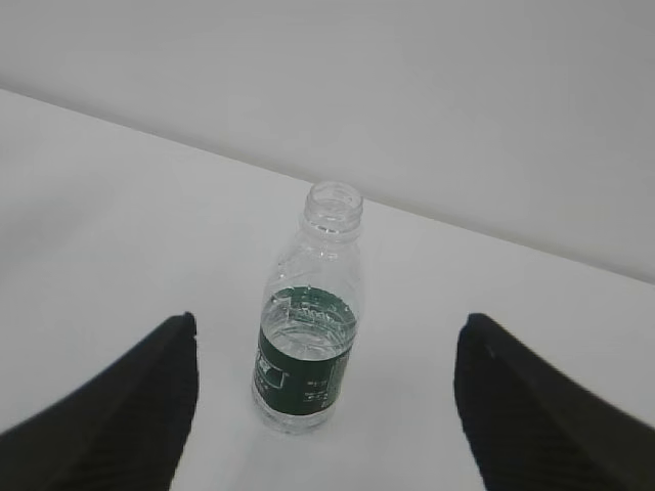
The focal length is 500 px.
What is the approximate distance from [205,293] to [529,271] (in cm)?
32.7

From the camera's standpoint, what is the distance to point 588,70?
456mm

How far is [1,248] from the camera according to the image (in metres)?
0.42

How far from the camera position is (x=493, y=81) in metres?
0.48

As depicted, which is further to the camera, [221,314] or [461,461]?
[221,314]

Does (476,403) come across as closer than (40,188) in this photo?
Yes

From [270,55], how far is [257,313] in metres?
0.28

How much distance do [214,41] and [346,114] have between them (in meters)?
0.16

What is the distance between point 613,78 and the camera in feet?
1.49

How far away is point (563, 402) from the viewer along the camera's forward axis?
81mm

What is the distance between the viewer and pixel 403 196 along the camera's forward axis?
58.4 centimetres

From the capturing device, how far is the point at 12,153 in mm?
533

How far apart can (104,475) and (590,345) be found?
464mm

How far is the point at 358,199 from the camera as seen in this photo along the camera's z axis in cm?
25.6

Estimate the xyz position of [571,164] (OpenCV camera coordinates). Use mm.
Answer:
(244, -64, 510)

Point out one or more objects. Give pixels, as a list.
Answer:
- Yibao mineral water (309, 327)

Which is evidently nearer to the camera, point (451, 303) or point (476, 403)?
point (476, 403)

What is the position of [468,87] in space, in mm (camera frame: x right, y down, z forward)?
(136, -137, 494)
